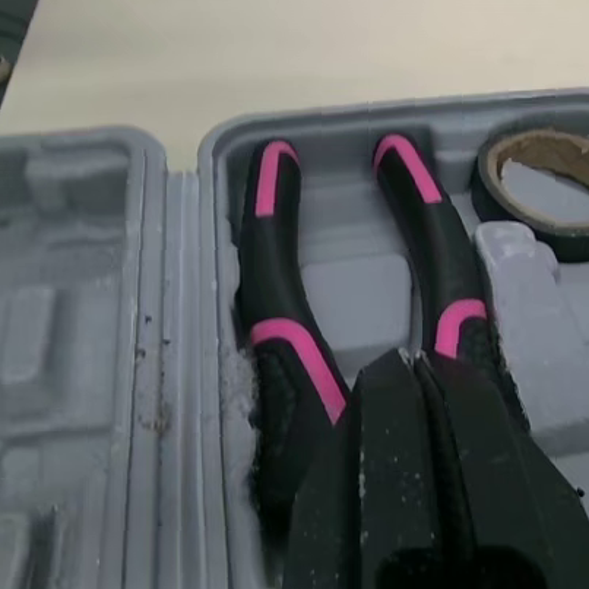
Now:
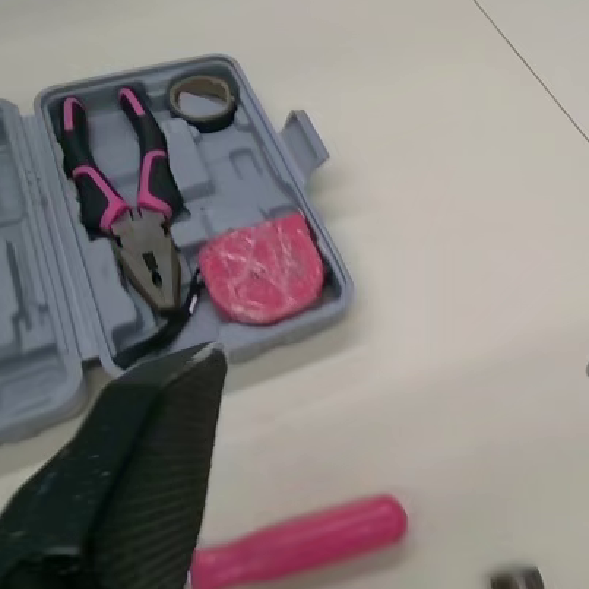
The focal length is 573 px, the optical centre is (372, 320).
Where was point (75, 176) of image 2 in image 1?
[258, 343]
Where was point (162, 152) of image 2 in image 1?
[481, 308]
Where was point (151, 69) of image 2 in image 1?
[450, 104]
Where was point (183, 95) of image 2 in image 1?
[509, 167]
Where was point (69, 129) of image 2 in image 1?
[264, 214]
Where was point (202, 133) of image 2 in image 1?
[560, 264]
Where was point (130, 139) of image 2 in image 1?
[389, 251]
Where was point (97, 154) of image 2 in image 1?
[312, 279]
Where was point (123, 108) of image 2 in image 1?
[382, 178]
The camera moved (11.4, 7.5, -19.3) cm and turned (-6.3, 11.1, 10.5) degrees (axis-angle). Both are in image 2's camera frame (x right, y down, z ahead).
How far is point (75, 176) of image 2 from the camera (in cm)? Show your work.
Match in image 1: (258, 343)
Lens distortion: small
Without the rotation = (258, 343) rotated by (6.3, -11.1, -10.5) degrees = (138, 312)
Shift in y = 312 − 176 = 136 px
Pixels from centre = 312 − 320 = -8 px
Depth = (focal length × move down − pixels from centre × move ahead) / shift = (573 × 7.5 − (-8) × (-19.3)) / 136 = (4297.5 − 154.4) / 136 = 4143.1 / 136 = 30.5 cm
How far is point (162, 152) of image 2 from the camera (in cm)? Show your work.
Match in image 1: (481, 308)
Lens distortion: small
Without the rotation = (481, 308) rotated by (6.3, -11.1, -10.5) degrees = (360, 236)
Shift in x = 360 − 162 = 198 px
Pixels from centre = 360 − 372 = -12 px
Depth = (focal length × move right − pixels from centre × move ahead) / shift = (573 × 11.4 − (-12) × (-19.3)) / 198 = (6532.2 − 231.6) / 198 = 6300.6 / 198 = 31.8 cm
